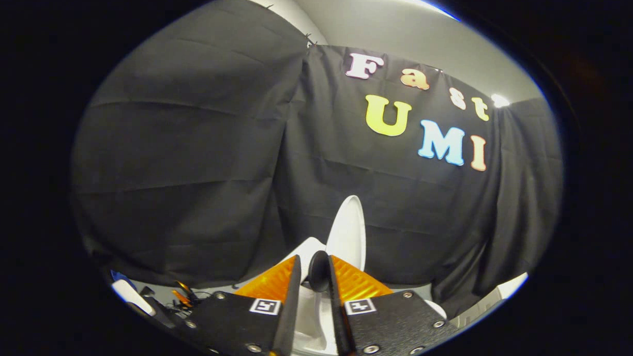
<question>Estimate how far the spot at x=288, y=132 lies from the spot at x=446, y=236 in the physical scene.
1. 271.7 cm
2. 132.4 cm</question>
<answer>2</answer>
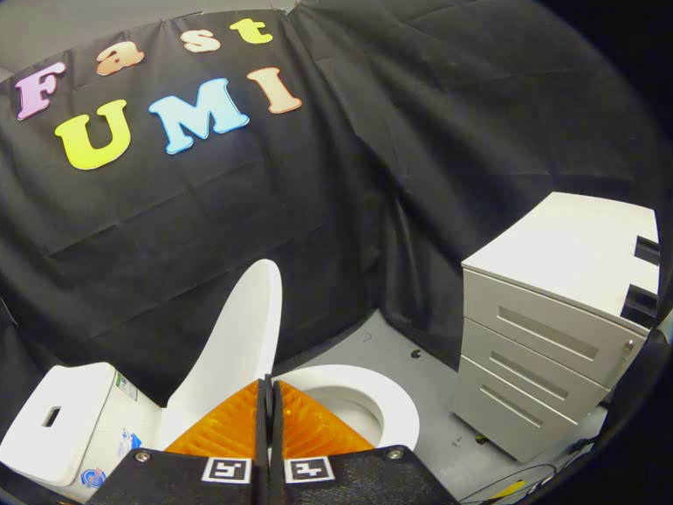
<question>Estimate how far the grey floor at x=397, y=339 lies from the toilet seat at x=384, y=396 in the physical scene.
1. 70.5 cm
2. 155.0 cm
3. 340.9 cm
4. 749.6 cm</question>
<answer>1</answer>
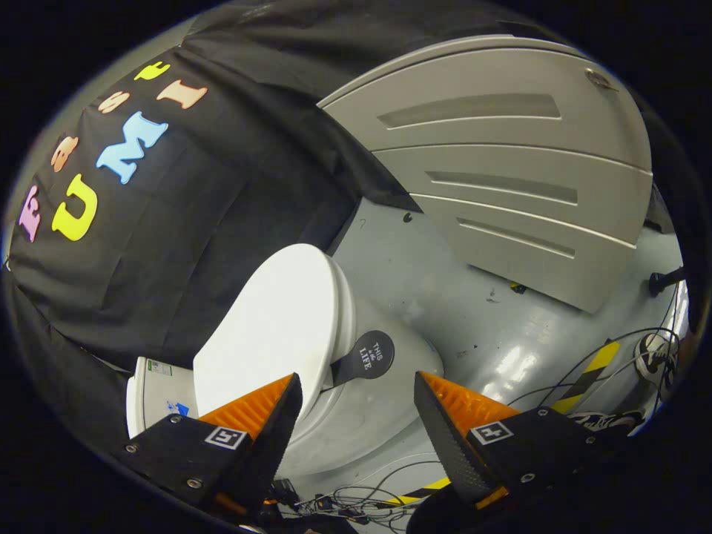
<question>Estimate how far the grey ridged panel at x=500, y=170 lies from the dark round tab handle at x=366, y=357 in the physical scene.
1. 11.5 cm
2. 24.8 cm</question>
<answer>2</answer>
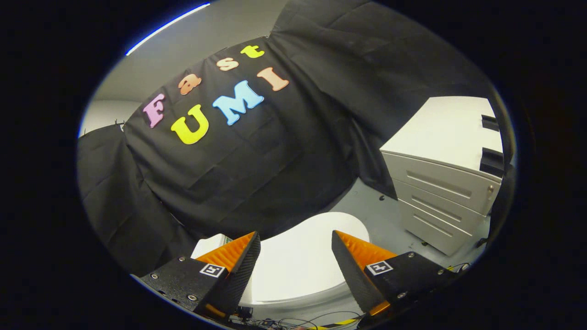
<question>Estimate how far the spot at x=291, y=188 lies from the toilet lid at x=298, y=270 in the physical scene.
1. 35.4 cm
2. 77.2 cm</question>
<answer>2</answer>
